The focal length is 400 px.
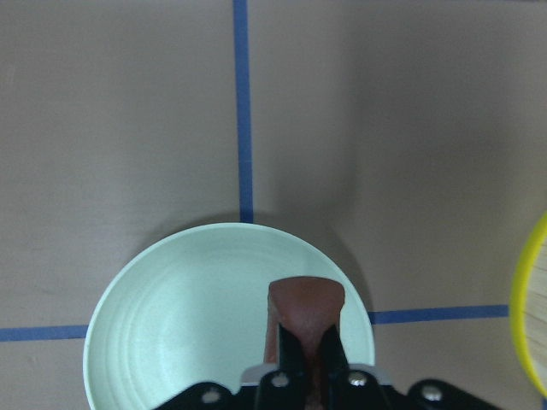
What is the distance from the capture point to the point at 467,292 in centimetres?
30.7

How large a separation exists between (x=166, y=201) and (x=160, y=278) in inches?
2.21

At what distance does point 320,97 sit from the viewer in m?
0.29

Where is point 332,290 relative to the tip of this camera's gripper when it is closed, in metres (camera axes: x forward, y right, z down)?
(0.002, 0.011, -0.023)

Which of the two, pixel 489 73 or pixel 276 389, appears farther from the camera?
pixel 489 73

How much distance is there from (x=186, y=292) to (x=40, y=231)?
0.371 ft

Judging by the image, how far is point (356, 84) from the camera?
288 mm

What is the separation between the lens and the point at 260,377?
119 mm

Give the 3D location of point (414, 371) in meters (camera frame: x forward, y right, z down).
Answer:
(0.310, 0.108, 0.132)

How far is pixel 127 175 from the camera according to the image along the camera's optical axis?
0.28 metres

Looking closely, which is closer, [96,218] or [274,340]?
[274,340]

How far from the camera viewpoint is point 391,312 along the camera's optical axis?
0.996 ft

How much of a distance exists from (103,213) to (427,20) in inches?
10.76

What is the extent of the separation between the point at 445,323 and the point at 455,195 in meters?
0.10

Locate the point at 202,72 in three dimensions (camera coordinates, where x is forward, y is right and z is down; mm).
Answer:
(280, -53, -94)

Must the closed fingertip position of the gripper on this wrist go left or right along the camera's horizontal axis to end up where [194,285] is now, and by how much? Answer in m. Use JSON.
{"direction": "left", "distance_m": 0.072}

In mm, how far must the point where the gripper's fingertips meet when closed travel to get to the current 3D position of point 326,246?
141

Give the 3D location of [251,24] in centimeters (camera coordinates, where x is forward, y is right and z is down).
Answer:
(28.0, -1.8, -12.8)

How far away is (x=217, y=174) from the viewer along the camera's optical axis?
0.29m

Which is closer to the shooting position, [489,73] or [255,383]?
[255,383]

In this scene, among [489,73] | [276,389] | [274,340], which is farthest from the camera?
[489,73]

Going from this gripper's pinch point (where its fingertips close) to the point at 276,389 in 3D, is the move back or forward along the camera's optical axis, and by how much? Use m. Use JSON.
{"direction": "back", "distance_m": 0.051}

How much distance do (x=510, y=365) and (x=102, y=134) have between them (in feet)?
1.18

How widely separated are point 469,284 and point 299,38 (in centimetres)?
22.6

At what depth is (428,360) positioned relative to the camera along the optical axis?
1.016 ft

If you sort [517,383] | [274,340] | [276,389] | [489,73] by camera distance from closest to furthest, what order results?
1. [276,389]
2. [274,340]
3. [489,73]
4. [517,383]

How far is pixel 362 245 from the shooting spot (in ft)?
0.98
